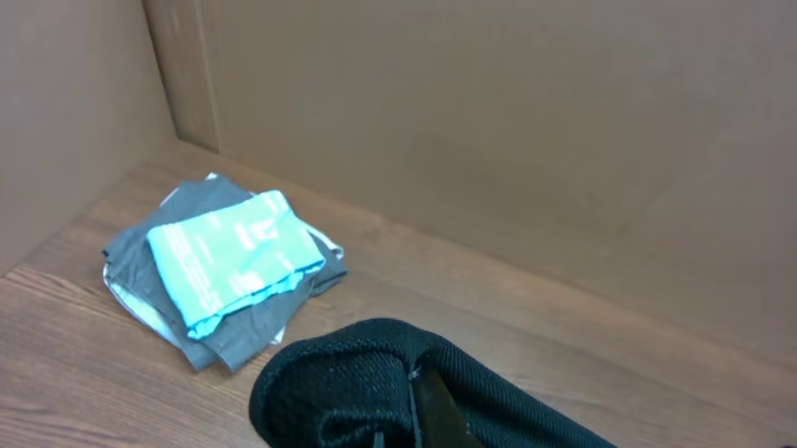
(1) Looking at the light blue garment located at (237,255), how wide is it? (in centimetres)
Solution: 22.7 centimetres
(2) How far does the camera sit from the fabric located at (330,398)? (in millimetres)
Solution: 83 millimetres
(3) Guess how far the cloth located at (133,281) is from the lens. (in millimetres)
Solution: 581 millimetres
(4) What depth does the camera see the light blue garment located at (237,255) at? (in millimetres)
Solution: 613 millimetres
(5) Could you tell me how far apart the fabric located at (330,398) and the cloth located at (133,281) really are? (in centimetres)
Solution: 62.4 centimetres
